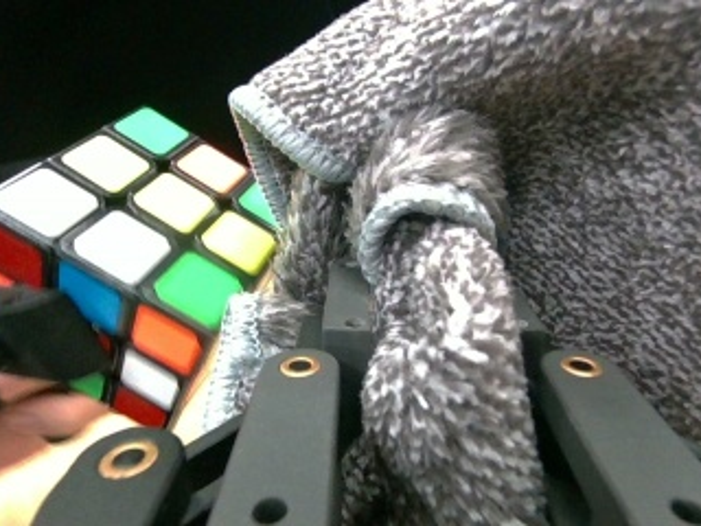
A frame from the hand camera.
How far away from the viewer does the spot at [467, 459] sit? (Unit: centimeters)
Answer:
6.1 centimeters.
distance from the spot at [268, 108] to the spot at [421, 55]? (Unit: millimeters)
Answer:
29 millimeters.
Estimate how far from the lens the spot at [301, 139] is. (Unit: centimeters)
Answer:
8.6 centimeters.
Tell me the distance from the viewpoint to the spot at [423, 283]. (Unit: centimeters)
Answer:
7.0 centimeters.
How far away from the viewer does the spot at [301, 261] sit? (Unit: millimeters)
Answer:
97 millimeters.
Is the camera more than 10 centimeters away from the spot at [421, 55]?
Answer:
No.
